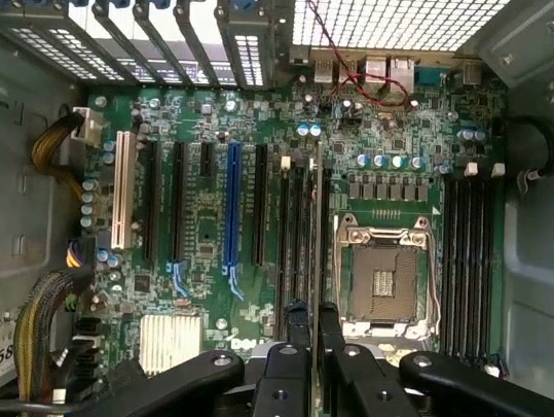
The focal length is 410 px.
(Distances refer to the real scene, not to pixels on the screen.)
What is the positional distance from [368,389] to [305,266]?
0.21 metres

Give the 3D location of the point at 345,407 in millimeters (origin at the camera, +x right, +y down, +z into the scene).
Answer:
(16, 47, 96)

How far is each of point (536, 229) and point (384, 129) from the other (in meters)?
0.12

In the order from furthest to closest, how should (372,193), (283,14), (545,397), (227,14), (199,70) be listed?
(372,193) → (199,70) → (283,14) → (227,14) → (545,397)

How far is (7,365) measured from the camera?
0.798 feet

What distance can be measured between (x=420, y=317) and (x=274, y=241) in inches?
4.86

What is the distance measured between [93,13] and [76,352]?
218 millimetres

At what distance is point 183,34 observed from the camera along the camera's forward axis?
21.8 cm

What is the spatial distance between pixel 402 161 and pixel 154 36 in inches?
7.38

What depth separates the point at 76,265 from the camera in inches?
10.50

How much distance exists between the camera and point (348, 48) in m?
0.27

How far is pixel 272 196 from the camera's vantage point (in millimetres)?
306

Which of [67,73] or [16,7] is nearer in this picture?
[16,7]

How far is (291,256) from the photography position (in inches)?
11.92

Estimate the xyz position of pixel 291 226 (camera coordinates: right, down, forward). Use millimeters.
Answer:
(11, 13, 303)

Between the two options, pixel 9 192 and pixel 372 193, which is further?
pixel 372 193

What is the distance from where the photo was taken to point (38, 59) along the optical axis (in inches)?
10.09

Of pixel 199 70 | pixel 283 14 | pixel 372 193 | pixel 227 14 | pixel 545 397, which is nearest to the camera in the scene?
pixel 545 397

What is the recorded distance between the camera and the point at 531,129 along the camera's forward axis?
275 millimetres

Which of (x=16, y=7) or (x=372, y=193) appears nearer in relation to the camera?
(x=16, y=7)

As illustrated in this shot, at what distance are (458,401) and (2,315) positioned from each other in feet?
0.82

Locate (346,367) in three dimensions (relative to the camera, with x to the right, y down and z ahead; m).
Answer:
(0.018, 0.040, 0.102)

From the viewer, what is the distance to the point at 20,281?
249mm
